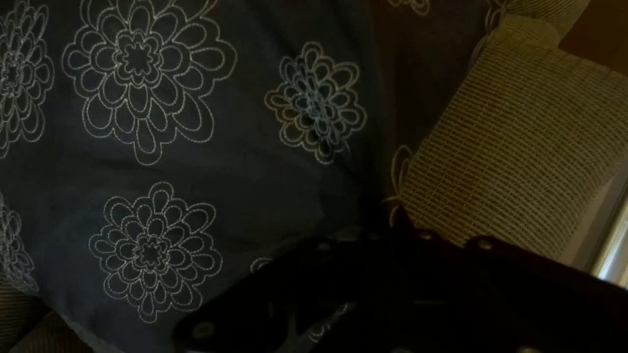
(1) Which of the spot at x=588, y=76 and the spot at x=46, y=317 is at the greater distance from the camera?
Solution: The spot at x=46, y=317.
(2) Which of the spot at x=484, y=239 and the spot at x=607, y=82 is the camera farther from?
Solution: The spot at x=607, y=82.
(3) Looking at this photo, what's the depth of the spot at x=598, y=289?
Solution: 0.098m.
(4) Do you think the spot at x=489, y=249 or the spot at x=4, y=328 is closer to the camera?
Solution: The spot at x=489, y=249.
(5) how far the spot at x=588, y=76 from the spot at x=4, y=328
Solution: 0.698m.
